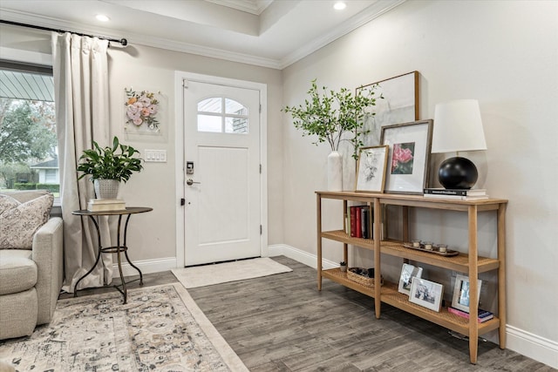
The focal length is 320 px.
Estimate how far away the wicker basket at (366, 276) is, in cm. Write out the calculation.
Endpoints: (346, 275), (382, 278)
Real size ≈ 29.7 cm
Size in pixels = √((382 - 346)² + (278 - 275)²) = 36 px
Depth = focal length · real size / size in pixels = 320 · 29.7 / 36 = 264.0 cm
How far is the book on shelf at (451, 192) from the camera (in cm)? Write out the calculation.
Endpoints: (423, 191), (486, 193)
Real size ≈ 36.6 cm
Size in pixels = √((486 - 423)² + (193 - 191)²) = 63 px
Depth = focal length · real size / size in pixels = 320 · 36.6 / 63 = 185.9 cm
